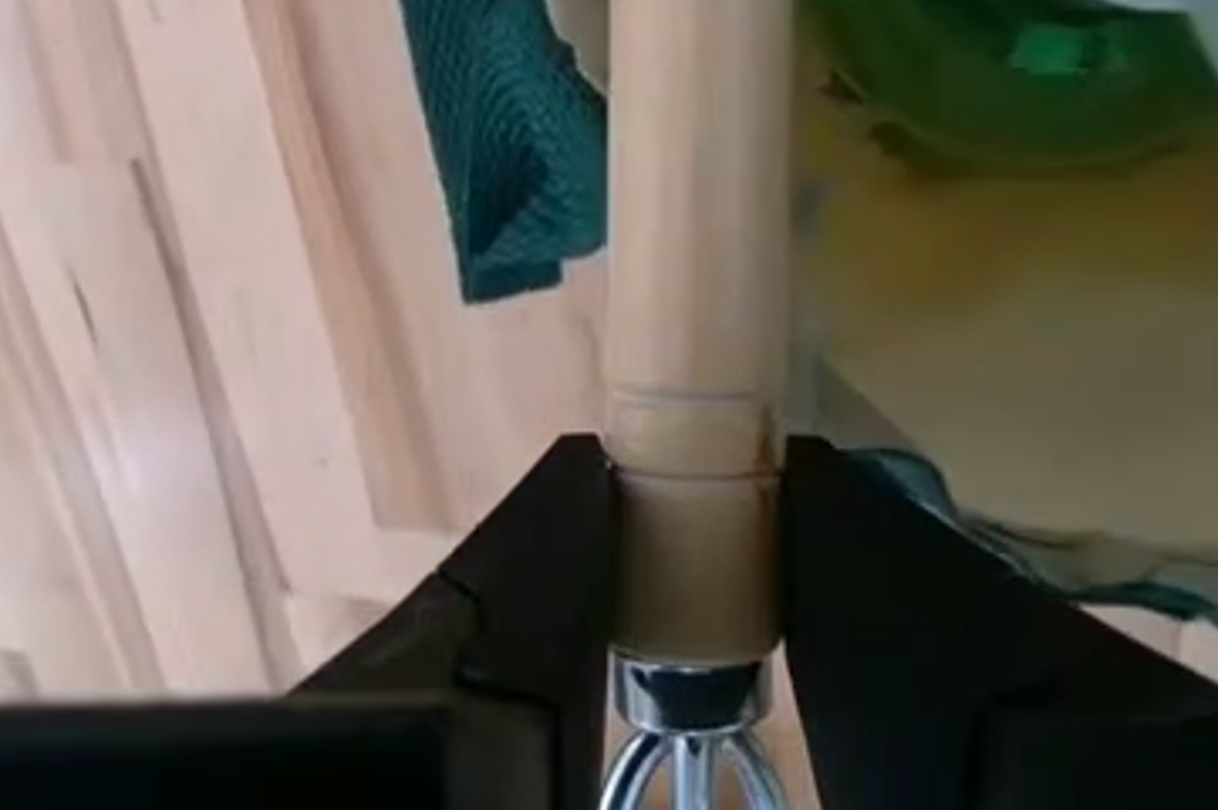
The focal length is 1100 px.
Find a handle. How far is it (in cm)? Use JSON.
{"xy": [703, 11], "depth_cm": 9.7}
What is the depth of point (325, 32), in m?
0.287
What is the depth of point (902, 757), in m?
0.069
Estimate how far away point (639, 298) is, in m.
0.099
